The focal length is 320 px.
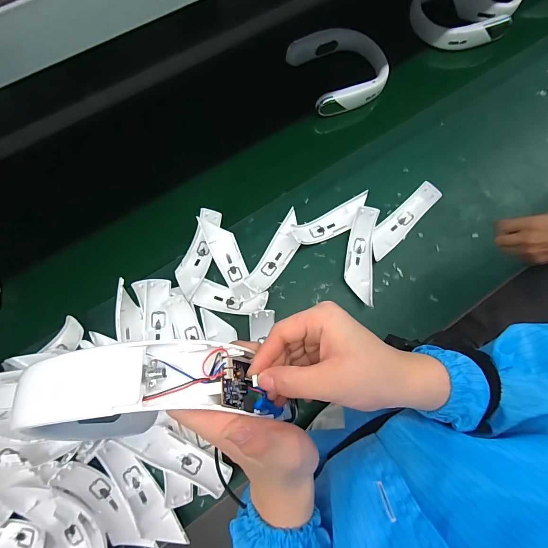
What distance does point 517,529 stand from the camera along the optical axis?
18.3cm

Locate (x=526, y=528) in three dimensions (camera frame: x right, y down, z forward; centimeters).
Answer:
(14.3, 14.4, 18.1)

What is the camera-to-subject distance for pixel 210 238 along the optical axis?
2.001 ft

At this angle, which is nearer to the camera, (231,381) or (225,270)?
(231,381)

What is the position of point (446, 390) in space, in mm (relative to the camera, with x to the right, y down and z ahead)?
(122, 82, 225)

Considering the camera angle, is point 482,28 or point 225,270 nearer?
point 225,270

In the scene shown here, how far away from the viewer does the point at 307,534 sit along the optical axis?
0.229m

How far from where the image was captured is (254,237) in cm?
63.2

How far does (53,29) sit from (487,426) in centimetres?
42.3

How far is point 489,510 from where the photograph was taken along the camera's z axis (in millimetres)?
203

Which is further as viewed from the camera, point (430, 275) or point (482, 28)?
point (482, 28)

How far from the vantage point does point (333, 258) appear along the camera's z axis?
623mm

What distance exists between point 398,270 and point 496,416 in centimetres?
40.8

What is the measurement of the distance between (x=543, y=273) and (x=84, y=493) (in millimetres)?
922

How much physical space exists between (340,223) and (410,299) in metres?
0.198

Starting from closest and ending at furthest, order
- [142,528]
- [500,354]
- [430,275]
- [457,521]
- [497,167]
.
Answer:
[457,521], [500,354], [142,528], [430,275], [497,167]

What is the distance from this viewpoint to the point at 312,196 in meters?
0.658

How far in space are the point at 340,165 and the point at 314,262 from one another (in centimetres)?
22.8

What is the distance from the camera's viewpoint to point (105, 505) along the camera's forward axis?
0.490 metres

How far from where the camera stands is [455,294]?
23.69 inches

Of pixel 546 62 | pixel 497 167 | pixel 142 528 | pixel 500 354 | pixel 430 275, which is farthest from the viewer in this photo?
pixel 546 62

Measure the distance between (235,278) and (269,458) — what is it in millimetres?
435

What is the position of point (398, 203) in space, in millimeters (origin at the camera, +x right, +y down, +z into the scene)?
(257, -146, 659)
